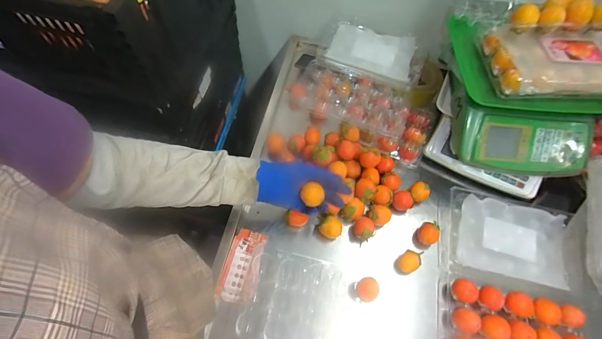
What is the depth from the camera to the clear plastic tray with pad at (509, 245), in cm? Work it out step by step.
Edges: (449, 231), (563, 249)
Real size parallel to the image plane ~ 21.8 cm
Size in pixels = sqrt((563 - 449)**2 + (249 - 231)**2) = 115 px
Focal length ~ 300 px
Depth = focal length * real size / size in pixels = 300 * 21.8 / 115 = 56.9 cm
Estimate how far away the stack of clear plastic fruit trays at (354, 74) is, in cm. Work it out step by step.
Edges: (290, 85), (406, 118)
Real size parallel to the image plane ~ 28.2 cm
Size in pixels = sqrt((406 - 290)**2 + (118 - 85)**2) = 121 px
Depth = focal length * real size / size in pixels = 300 * 28.2 / 121 = 69.9 cm
